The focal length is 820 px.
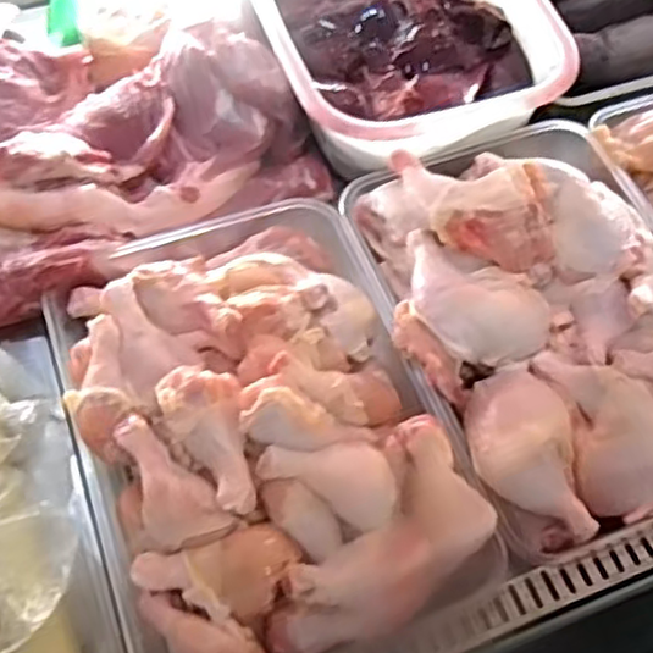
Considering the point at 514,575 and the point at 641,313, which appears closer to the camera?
the point at 514,575

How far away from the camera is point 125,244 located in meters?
0.808

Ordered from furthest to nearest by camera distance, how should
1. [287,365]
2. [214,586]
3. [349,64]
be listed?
[349,64]
[287,365]
[214,586]

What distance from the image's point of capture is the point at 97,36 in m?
0.952

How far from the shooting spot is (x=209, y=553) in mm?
631

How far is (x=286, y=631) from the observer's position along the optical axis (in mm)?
633

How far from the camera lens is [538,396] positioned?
0.725 m

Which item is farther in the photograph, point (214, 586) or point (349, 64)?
point (349, 64)

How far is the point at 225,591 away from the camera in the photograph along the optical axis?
0.621 meters

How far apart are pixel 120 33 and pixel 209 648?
2.257 ft

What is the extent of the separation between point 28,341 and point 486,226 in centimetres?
46.0

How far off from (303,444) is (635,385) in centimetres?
29.6

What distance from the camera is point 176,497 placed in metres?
0.638

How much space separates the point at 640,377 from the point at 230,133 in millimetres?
482

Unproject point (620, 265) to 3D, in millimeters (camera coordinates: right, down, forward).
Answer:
(279, -58, 779)

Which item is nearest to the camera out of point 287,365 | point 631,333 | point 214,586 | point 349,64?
point 214,586

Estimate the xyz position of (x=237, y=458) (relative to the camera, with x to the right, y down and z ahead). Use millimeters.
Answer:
(-71, 104, 661)

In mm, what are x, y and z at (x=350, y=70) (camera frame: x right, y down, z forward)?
(28, -293, 931)

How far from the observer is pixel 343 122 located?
0.795 metres

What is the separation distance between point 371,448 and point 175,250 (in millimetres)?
298

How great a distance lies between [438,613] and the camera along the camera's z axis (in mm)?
652

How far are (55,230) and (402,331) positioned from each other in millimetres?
353

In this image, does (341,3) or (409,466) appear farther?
(341,3)
